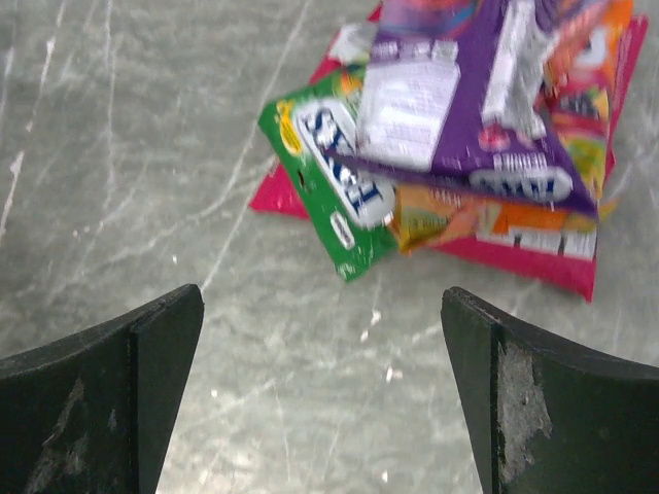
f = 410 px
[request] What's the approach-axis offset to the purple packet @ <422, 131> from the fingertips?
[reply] ~8.8 centimetres
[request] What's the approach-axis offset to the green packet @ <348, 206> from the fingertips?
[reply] ~10.0 centimetres
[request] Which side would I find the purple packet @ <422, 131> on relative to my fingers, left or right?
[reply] right
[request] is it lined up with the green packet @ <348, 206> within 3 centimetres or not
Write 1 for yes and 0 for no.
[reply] 0
